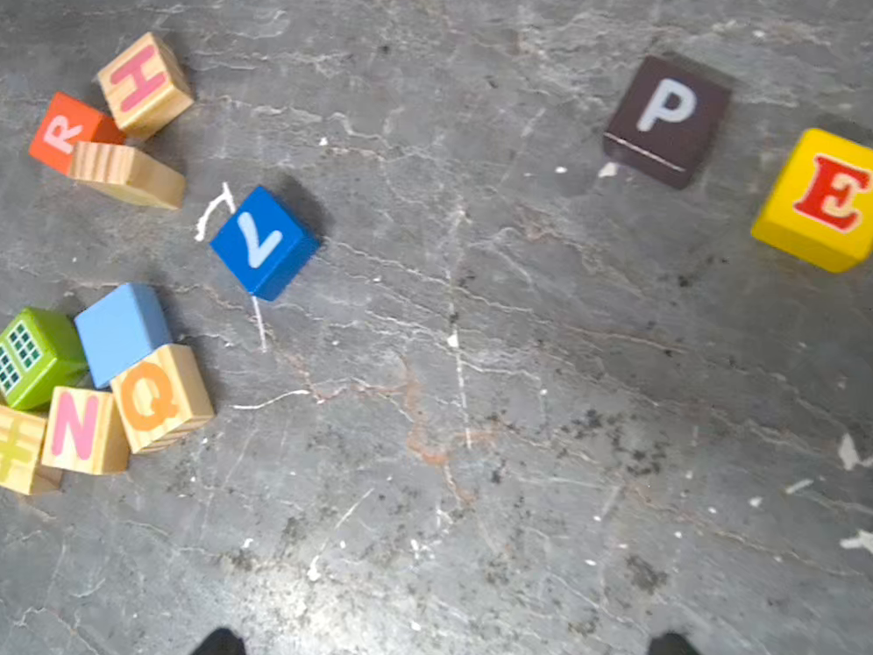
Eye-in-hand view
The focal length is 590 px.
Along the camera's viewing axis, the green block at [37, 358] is 0.234 metres out.
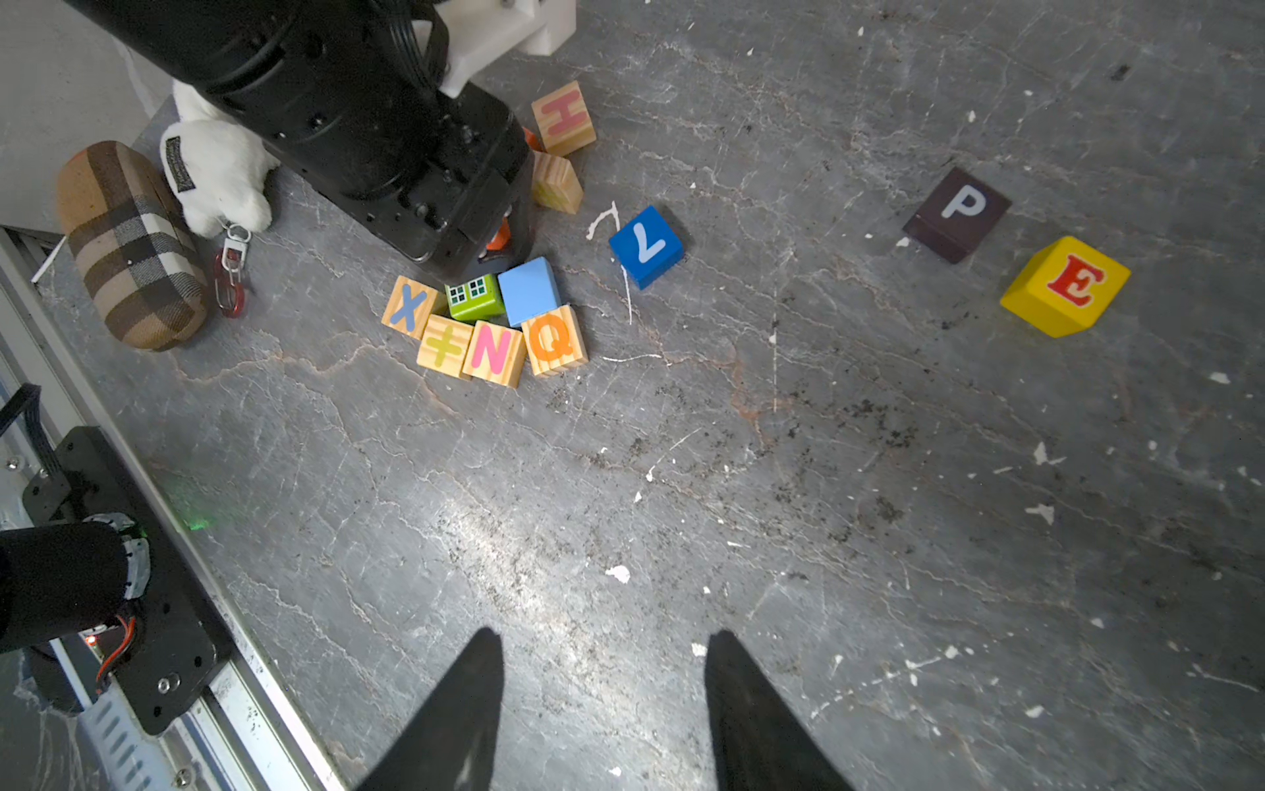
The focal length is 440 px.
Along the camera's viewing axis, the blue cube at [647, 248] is 0.237 metres out.
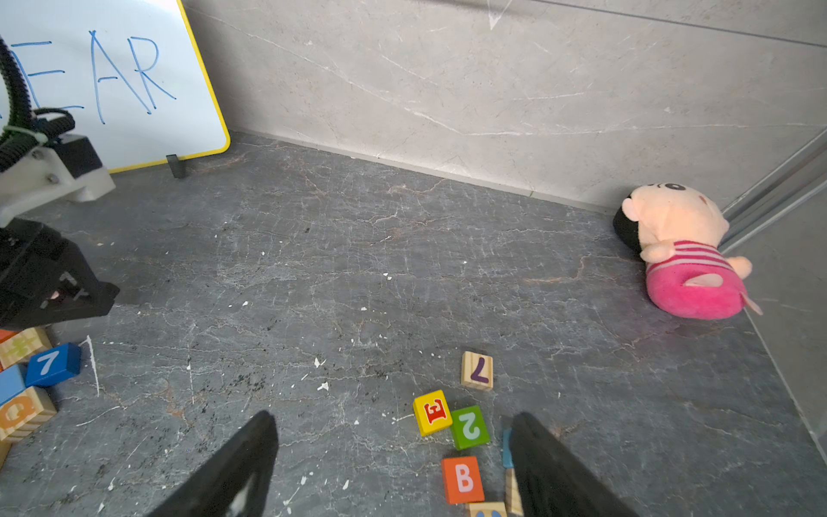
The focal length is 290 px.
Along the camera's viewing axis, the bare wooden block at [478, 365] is 0.303 metres out.
